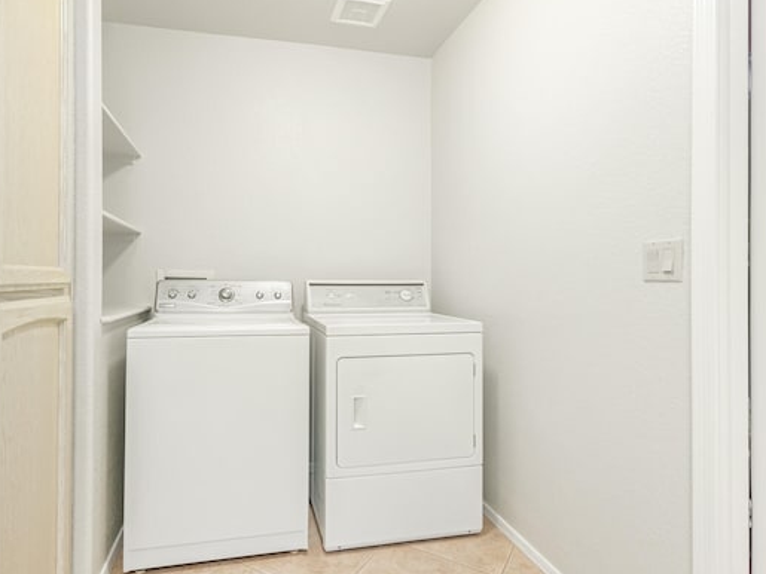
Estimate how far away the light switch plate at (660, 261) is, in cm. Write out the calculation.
Opposite edges: (662, 240), (662, 282)
True size ~ 11.2 cm
Size in pixels = 282 - 240 = 42 px
Focal length ~ 440 px
Distance = focal length * true size / size in pixels = 440 * 11.2 / 42 = 117.3 cm
